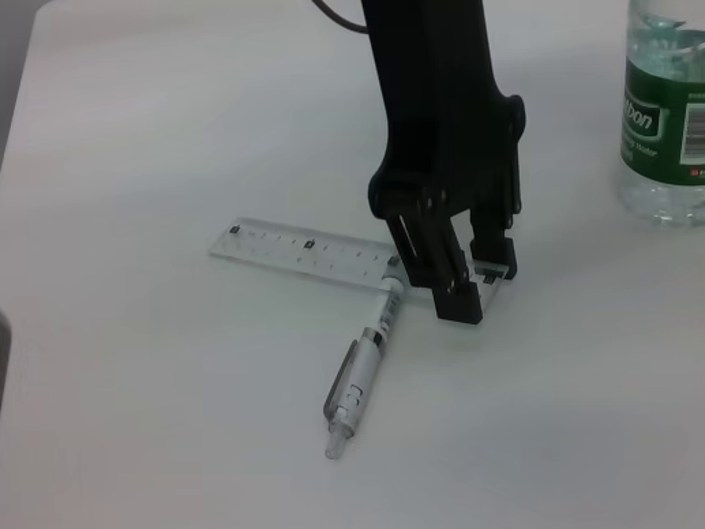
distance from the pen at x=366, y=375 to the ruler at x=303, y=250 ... 10 centimetres
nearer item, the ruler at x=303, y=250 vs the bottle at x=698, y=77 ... the bottle
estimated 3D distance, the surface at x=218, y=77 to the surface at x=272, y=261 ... 21 centimetres
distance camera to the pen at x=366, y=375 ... 34 centimetres
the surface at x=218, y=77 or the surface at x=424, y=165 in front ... the surface at x=424, y=165
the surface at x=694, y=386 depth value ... 32 centimetres
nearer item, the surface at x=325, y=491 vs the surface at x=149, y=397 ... the surface at x=325, y=491
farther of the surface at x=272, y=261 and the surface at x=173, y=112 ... the surface at x=173, y=112
